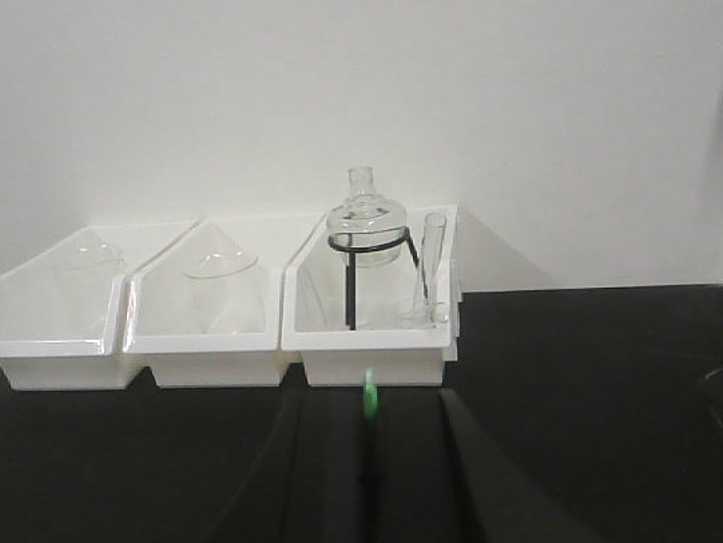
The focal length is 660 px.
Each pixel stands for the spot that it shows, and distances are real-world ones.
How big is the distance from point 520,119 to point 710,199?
8.69 inches

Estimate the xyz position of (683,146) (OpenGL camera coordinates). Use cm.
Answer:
(33.8, 13.1, -69.7)

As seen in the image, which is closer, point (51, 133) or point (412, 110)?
point (412, 110)

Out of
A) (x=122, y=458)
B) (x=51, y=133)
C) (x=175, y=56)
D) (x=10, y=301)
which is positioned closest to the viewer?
(x=122, y=458)

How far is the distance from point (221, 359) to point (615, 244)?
45.0 centimetres

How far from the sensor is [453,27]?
0.689 meters

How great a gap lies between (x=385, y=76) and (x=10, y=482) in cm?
52.4

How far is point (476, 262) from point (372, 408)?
2.262ft

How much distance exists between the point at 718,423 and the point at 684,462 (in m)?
0.061

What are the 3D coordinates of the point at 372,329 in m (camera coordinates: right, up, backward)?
(0.010, -0.055, -0.631)

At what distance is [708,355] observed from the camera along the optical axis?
0.609 m

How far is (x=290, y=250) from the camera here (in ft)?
2.581

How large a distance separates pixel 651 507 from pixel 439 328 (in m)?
0.210

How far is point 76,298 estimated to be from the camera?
0.780 m

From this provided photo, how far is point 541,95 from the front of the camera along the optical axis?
70.1 centimetres

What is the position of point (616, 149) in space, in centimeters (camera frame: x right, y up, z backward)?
(27.3, 13.1, -70.9)

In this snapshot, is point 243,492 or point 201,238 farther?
point 201,238

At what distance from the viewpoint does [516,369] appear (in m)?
0.623

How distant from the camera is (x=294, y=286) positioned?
2.019 feet

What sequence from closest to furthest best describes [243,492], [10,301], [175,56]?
[243,492], [10,301], [175,56]

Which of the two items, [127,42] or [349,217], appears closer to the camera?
[349,217]

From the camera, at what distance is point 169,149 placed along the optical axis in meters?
0.794

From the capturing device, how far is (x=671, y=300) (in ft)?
2.351
